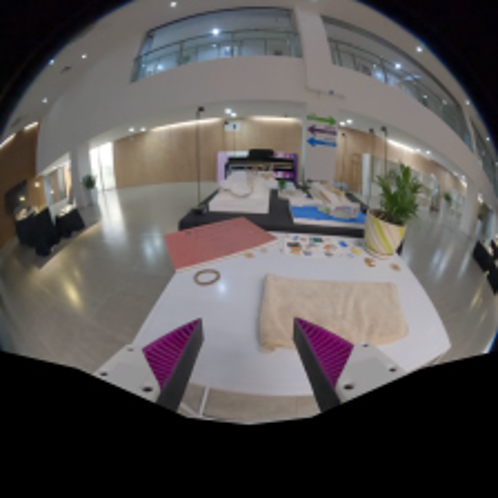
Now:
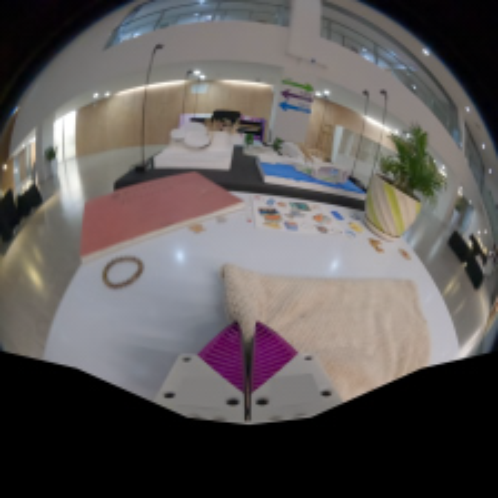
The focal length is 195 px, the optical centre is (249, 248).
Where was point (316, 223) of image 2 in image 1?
[325, 250]
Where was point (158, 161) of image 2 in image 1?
[212, 206]
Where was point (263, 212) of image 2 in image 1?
[290, 245]
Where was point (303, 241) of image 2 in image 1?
[314, 261]
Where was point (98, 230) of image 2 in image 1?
[184, 254]
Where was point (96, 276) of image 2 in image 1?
[190, 279]
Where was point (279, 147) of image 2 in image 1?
[308, 188]
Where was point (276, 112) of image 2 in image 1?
[306, 148]
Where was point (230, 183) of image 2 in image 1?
[268, 224]
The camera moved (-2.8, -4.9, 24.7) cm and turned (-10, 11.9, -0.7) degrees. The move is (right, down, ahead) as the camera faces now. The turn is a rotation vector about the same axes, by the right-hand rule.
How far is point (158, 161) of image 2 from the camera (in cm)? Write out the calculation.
In image 1: (212, 206)
Lens distortion: too large to triangulate
Estimated depth ≈ 70.8 cm
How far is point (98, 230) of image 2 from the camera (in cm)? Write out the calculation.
In image 1: (184, 254)
Lens distortion: too large to triangulate
Estimated depth ≈ 30.8 cm
